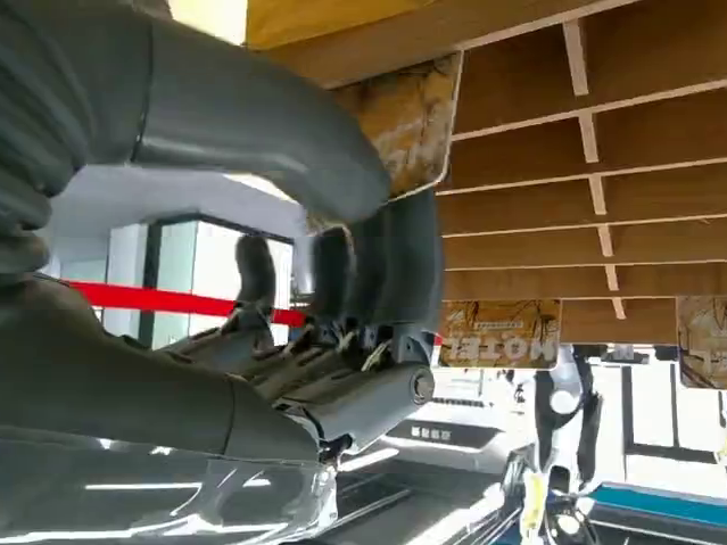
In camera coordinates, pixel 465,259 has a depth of 21.1 cm.
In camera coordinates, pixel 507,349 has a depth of 21.6 cm.
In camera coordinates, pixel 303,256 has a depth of 432.7 cm.
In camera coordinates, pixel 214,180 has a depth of 289.5 cm.
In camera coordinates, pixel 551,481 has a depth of 174.5 cm.
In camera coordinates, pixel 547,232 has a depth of 19.5 cm.
